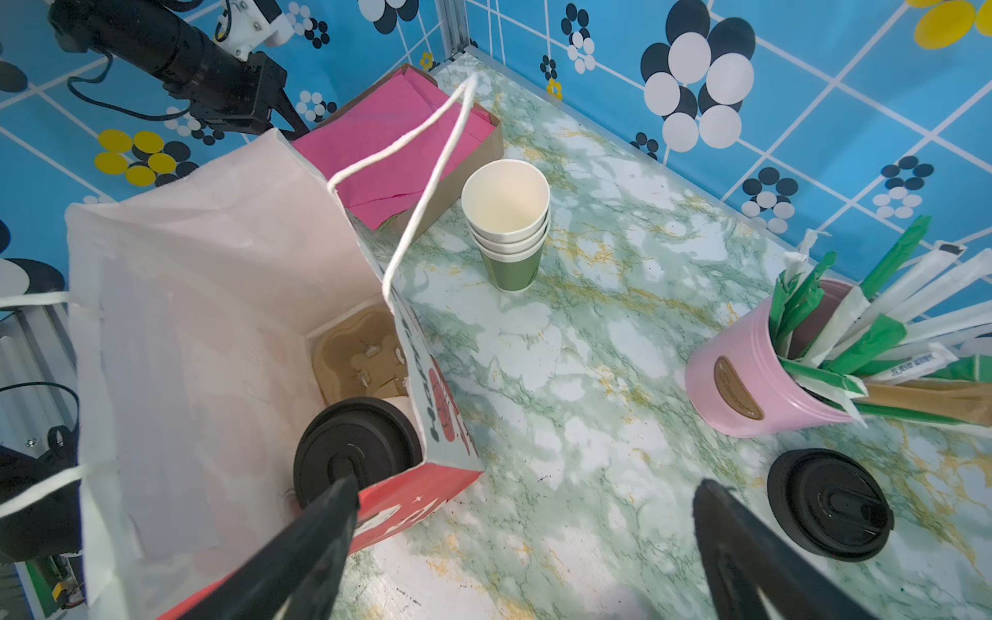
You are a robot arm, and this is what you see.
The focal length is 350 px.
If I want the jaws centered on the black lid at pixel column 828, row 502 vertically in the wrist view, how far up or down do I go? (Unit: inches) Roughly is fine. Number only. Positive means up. -8
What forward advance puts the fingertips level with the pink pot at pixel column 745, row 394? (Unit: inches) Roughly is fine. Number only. 7
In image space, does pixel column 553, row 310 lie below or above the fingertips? above
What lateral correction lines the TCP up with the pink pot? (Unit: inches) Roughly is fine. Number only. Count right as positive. 8
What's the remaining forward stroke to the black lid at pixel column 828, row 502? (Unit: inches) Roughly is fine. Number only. 6
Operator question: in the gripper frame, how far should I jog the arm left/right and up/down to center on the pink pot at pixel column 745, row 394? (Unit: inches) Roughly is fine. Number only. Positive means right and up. (8, -4)
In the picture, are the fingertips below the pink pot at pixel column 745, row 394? yes
